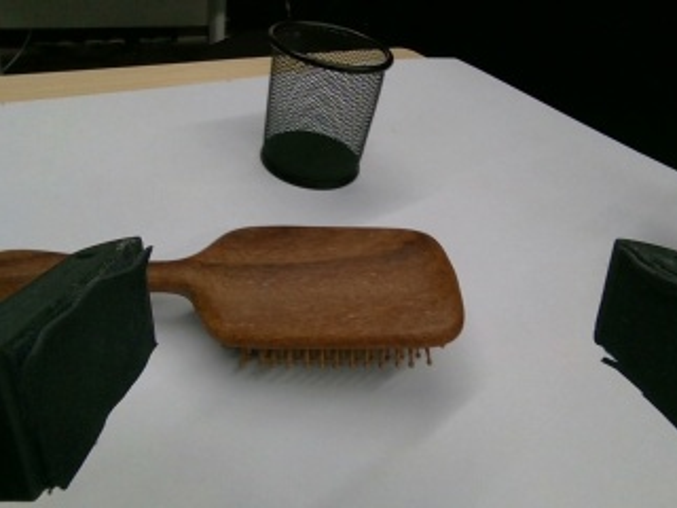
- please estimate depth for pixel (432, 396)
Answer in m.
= 0.240
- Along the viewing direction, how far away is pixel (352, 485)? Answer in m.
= 0.198
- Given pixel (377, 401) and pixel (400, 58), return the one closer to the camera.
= pixel (377, 401)
